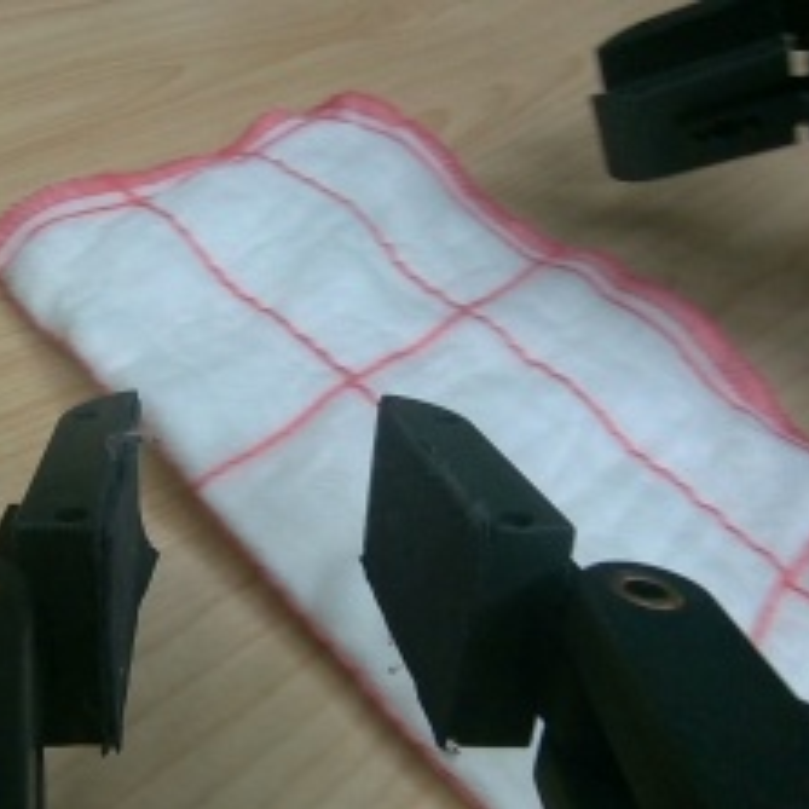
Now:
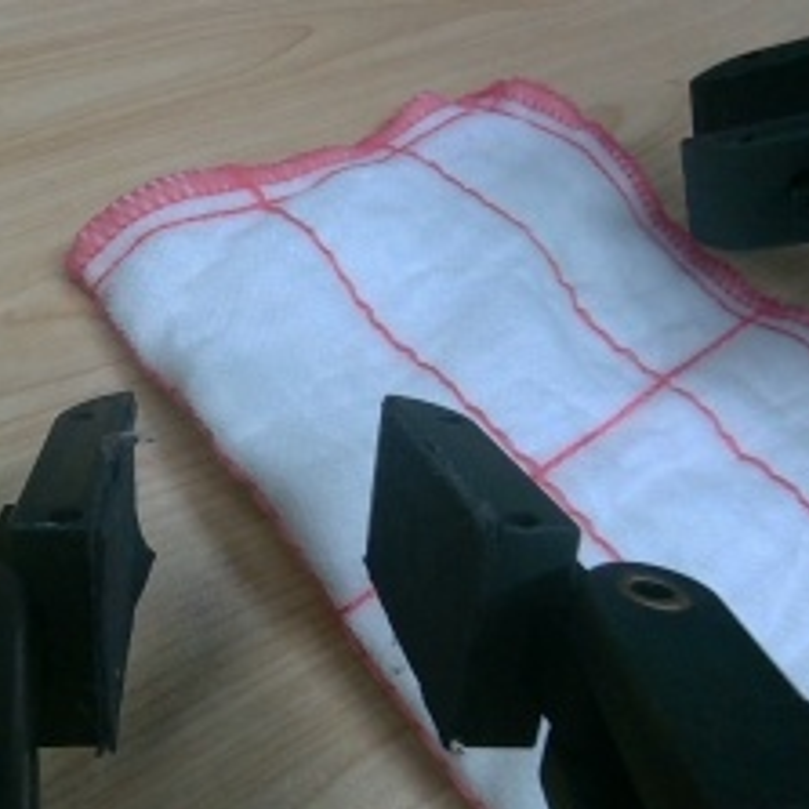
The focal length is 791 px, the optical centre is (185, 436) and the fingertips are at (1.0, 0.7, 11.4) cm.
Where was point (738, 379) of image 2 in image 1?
[529, 306]
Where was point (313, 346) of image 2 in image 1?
[173, 300]
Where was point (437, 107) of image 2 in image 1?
[283, 119]
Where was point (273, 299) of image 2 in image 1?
[139, 268]
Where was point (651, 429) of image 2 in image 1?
[452, 346]
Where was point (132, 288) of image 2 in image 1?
[28, 270]
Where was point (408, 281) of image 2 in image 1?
[252, 249]
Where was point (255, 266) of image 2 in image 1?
[125, 245]
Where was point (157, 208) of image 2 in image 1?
[45, 208]
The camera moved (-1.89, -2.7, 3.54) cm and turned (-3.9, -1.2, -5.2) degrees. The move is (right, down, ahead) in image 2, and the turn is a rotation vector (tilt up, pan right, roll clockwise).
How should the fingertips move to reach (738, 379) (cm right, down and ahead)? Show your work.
Same point in image 1: (529, 306)
Lens distortion: small
Without the rotation = (529, 306) rotated by (3.9, 1.2, 5.2) degrees = (566, 282)
Disparity in x = 566 - 738 = -172 px
Pixels from centre = 566 - 185 = 381 px
Depth = (focal length × move right - pixels from centre × move ahead) / disparity = (791 × (-1.89) - 381 × 3.54) / (-172) = (-1494.99 - 1348.74) / (-172) = -2843.73 / (-172) = 16.5 cm
Right of the camera ≈ 11.7 cm
Down from the camera ≈ -1.2 cm
From the fingertips = (right, down, depth) - fingertips = (11.7, -1.2, 16.5) - (1.0, 0.7, 11.4) = (10.7, -1.9, 5.1) cm
Would closing now pinch that exact spot? no
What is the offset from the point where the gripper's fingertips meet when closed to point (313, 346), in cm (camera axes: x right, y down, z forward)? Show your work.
Same point in image 1: (173, 300)
Lens distortion: small
Without the rotation = (173, 300) rotated by (3.9, 1.2, 5.2) degrees = (205, 244)
Disparity in x = 205 - 313 = -108 px
Pixels from centre = 205 - 185 = 20 px
Depth = (focal length × move right - pixels from centre × move ahead) / disparity = (791 × (-1.89) - 20 × 3.54) / (-108) = (-1494.99 - 70.8) / (-108) = -1565.79 / (-108) = 14.5 cm
Right of the camera = (x - centre x) × depth / focal length = (313 - 185) × 14.5 / 791 = 2.3 cm
Down from the camera = (y - centre y) × depth / focal length = (346 - 436) × 14.5 / 791 = -1.6 cm
From the fingertips = (right, down, depth) - fingertips = (2.3, -1.6, 14.5) - (1.0, 0.7, 11.4) = (1.3, -2.3, 3.1) cm
Would closing now pinch that exact spot? no
